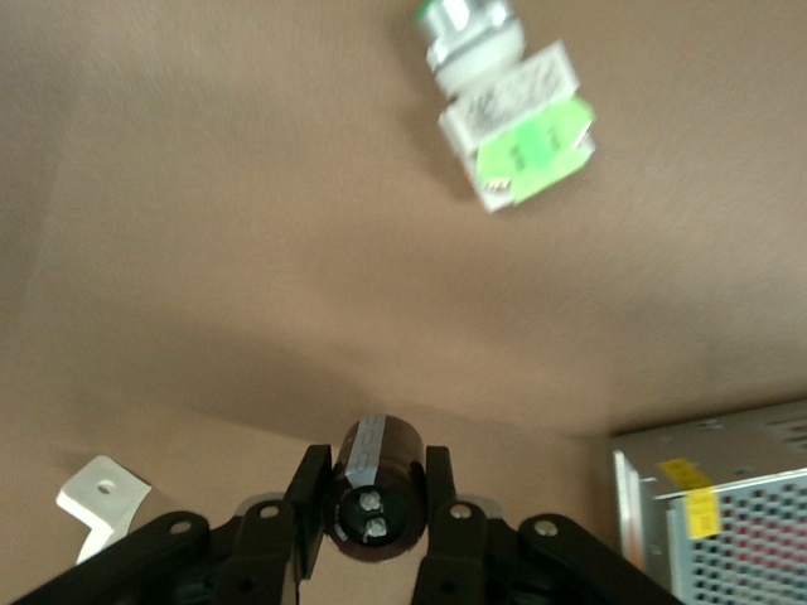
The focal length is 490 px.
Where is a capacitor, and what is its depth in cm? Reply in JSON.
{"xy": [376, 497], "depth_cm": 13.6}
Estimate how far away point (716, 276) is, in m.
0.18
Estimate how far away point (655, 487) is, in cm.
17.6
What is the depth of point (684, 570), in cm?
18.2
